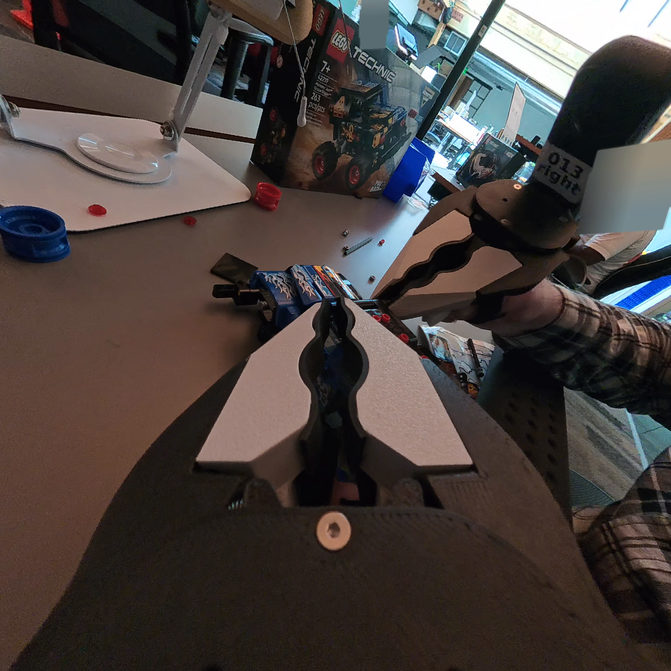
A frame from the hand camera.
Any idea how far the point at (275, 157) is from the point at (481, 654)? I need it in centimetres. 47.2 centimetres.
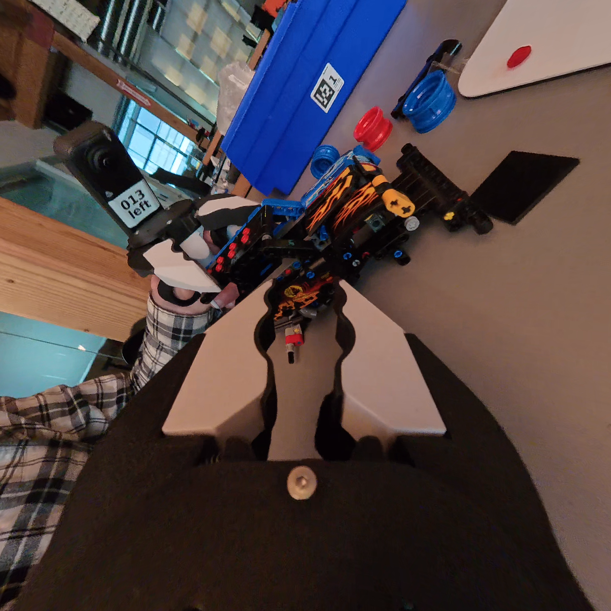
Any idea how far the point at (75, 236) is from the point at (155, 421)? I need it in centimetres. 78.3 centimetres.
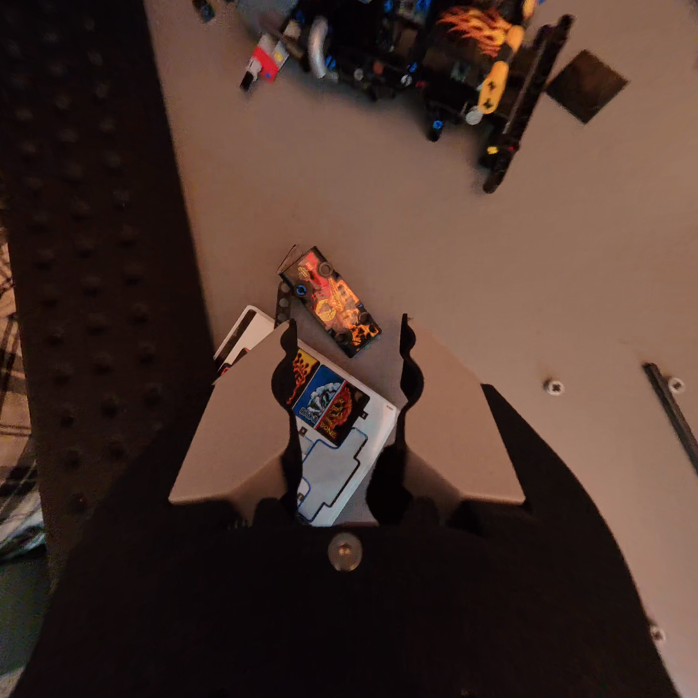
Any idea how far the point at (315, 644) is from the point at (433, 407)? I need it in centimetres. 5.7 centimetres.
